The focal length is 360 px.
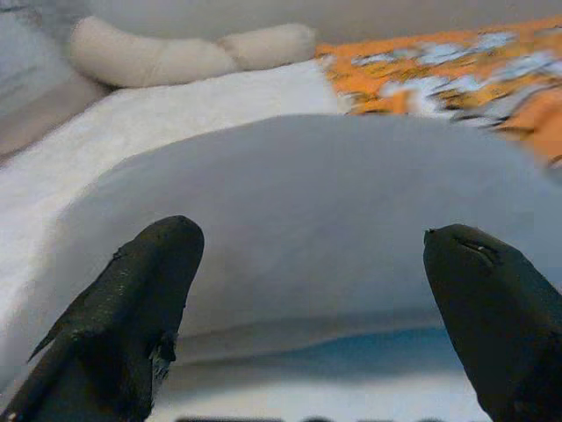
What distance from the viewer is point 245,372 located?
291 mm

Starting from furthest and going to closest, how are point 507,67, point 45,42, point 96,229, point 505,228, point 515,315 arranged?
point 45,42, point 507,67, point 96,229, point 505,228, point 515,315

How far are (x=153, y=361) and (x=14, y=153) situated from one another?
3.129 ft

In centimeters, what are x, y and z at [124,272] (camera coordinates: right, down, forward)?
(-3.1, 1.2, 7.0)

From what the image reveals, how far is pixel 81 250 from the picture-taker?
24.6 centimetres

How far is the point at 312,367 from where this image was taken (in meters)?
0.288

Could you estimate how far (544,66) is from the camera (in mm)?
740

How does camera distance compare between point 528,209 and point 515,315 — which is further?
point 528,209

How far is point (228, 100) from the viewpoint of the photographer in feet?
2.899

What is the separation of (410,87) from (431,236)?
74.1cm

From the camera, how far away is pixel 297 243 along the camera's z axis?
216 millimetres

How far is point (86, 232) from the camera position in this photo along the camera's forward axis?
0.254 metres

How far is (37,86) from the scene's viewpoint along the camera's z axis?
906 millimetres

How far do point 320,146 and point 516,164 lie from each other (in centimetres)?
14.0

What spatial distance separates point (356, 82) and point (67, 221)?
2.379ft

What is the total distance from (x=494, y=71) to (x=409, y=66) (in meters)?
0.187

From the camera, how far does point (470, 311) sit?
0.259 ft

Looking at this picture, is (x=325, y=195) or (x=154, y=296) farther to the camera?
(x=325, y=195)

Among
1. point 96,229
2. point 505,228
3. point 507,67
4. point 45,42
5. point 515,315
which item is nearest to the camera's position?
point 515,315

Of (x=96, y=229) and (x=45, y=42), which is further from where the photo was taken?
(x=45, y=42)

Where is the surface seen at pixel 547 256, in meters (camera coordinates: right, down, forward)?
(0.154, 0.027, 0.207)

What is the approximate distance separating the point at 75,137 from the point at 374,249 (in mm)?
854

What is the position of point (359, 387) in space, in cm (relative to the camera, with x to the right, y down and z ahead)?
(5.9, 13.6, 27.3)
